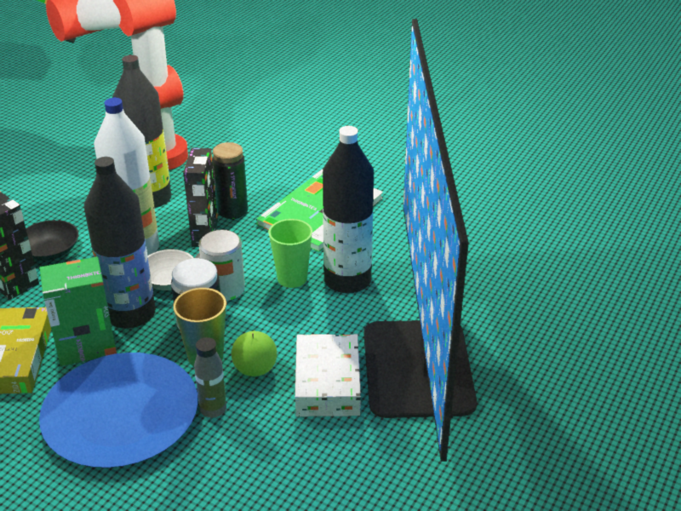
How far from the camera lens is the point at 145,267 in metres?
1.631

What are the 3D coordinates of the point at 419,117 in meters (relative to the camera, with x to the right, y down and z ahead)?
(0.119, -0.207, 1.460)

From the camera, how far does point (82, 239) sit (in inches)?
73.91

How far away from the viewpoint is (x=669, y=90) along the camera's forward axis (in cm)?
235.9

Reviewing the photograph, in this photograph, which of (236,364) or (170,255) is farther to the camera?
(170,255)

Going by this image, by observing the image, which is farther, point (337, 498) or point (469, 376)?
point (469, 376)

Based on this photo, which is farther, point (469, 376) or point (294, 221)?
point (294, 221)

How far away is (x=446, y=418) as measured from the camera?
48.84 inches

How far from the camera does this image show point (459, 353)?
1.611 m

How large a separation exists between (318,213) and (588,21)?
1.191 m

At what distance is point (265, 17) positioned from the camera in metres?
2.698

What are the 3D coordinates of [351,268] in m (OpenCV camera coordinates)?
(0.020, 0.023, 1.715)

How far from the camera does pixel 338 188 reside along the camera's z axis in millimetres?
1615

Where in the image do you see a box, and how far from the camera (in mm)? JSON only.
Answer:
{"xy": [200, 194], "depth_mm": 1783}

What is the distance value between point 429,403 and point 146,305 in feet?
1.696

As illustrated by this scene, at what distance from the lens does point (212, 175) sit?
1844 mm

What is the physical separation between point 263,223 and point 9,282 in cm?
48.6

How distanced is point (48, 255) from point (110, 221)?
1.020ft
